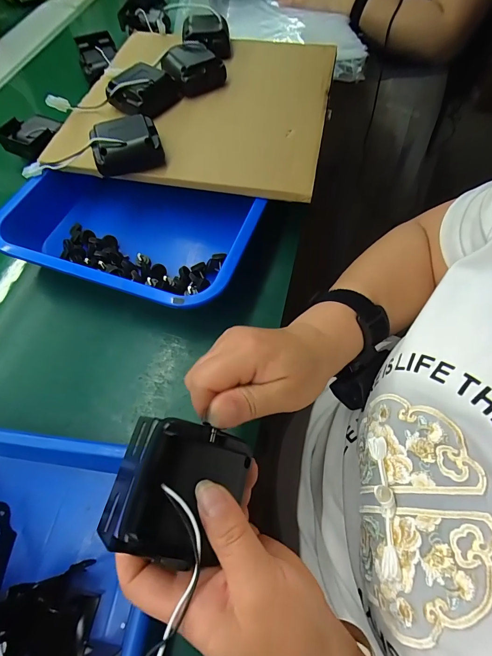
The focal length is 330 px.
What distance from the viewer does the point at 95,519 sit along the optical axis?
0.254 meters

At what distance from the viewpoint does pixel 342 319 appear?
26.0 centimetres

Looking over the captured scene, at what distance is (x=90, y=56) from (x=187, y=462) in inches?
26.91

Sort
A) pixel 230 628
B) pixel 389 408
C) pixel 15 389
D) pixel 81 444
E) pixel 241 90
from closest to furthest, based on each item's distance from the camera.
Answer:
pixel 230 628
pixel 389 408
pixel 81 444
pixel 15 389
pixel 241 90

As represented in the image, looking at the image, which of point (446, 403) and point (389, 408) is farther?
point (389, 408)

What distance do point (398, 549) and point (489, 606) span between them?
0.048 m

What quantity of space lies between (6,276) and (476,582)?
47.9 centimetres

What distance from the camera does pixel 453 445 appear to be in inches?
7.44

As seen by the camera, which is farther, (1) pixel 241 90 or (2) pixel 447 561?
(1) pixel 241 90

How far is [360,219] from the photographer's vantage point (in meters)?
1.123

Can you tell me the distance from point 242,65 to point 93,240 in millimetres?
317

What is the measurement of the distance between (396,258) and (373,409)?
0.147 metres

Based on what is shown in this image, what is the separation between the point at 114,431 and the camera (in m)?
0.283

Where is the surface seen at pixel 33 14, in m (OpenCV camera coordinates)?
(-0.433, -0.639, 0.675)

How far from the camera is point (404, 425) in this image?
8.37 inches

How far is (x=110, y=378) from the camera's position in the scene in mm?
308

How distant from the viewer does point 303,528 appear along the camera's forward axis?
0.341m

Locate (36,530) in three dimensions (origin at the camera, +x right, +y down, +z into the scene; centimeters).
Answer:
(-16.0, 15.5, 25.3)

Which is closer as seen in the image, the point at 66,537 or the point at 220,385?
the point at 220,385

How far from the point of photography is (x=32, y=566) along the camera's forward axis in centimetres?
23.9

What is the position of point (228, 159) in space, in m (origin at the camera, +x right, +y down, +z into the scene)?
(-0.020, -0.189, 0.372)

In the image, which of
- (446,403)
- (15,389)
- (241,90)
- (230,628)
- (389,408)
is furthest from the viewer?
(241,90)

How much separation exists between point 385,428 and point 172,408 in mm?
176
